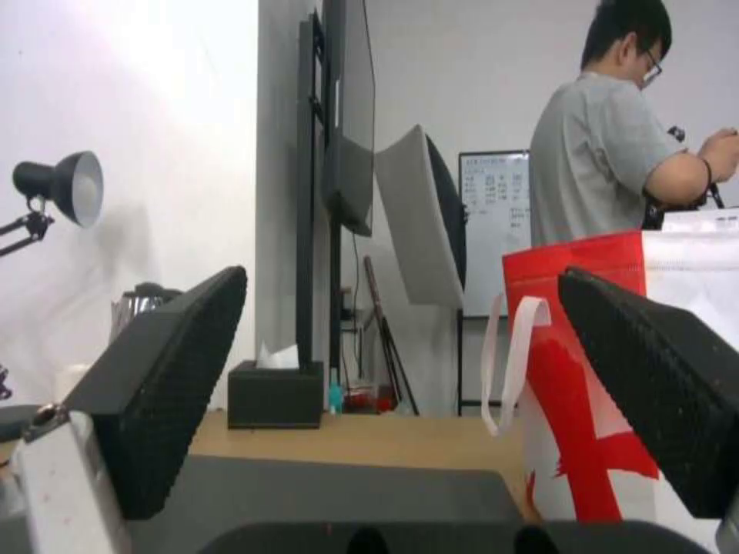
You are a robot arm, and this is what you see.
**the bag at x=586, y=399 vs pixel x=385, y=305, which is further away**
Pixel x=385, y=305.

**How much distance separates the camera from pixel x=312, y=112 in centimeters?**
104 centimetres.

**What is the depth value of pixel x=297, y=388 in centimeters?**
82 centimetres.

**distance camera pixel x=329, y=300
Report lengths in centimeters.**
159 centimetres.

**checking depth order, pixel x=695, y=68 or pixel x=80, y=122 nearer the camera?**
Pixel x=80, y=122.

